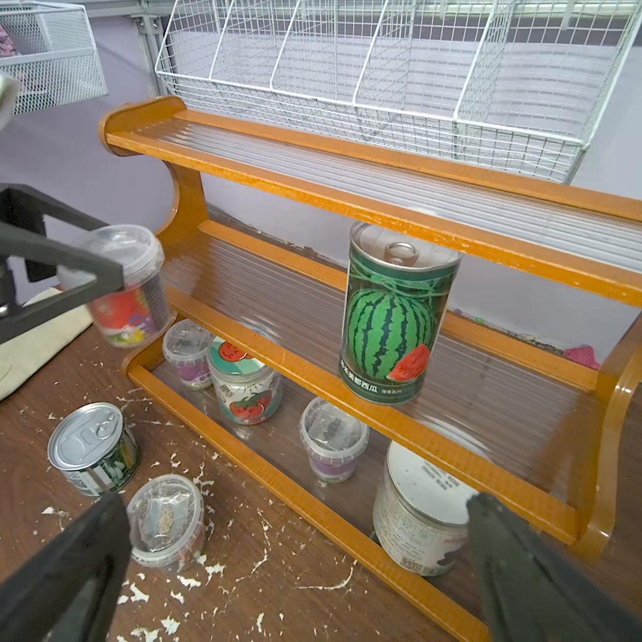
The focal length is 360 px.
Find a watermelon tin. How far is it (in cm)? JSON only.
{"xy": [403, 270], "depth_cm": 21.5}
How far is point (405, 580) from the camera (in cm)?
31.7
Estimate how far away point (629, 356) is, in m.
0.251
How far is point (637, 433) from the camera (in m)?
0.430
